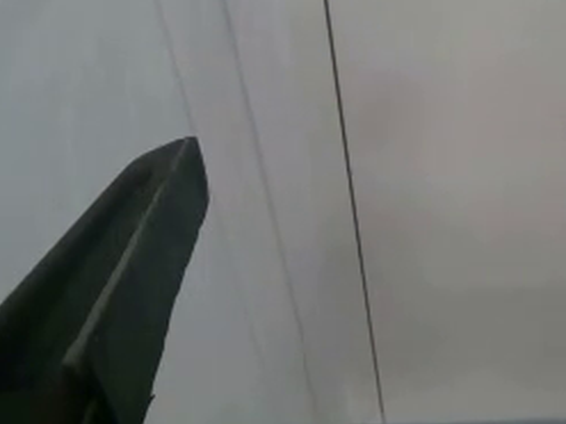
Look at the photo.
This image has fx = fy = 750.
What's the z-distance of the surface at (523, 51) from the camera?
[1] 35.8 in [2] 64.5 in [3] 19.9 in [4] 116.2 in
[3]
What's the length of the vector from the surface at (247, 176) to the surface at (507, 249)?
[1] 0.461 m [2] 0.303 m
[2]
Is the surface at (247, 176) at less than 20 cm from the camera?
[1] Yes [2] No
[2]
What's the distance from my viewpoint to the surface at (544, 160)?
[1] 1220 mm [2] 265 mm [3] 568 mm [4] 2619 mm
[3]
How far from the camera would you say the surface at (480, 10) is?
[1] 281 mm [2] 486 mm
[2]
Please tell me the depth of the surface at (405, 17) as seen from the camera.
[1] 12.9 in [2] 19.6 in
[2]
